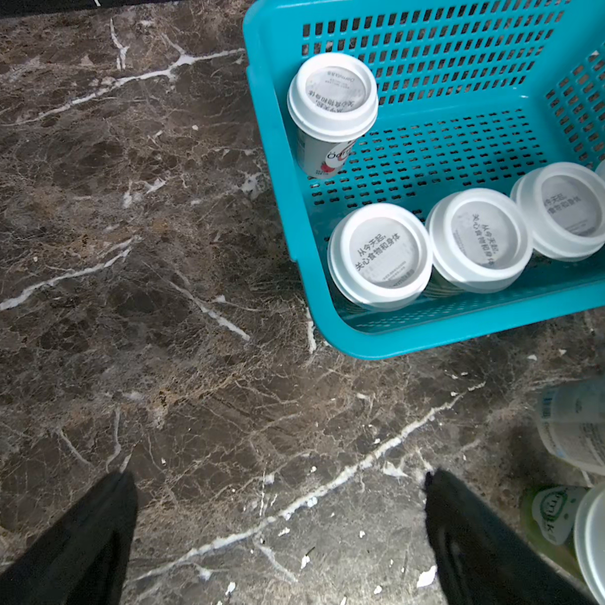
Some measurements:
the yogurt cup near [334, 97] distance along gripper axis (millimeters):
248
the yogurt cup near [334, 97] left-right offset (millimeters):
44 to the right
the yogurt cup near [334, 97] above/below tool axis (wrist cam) (millimeters):
96 up
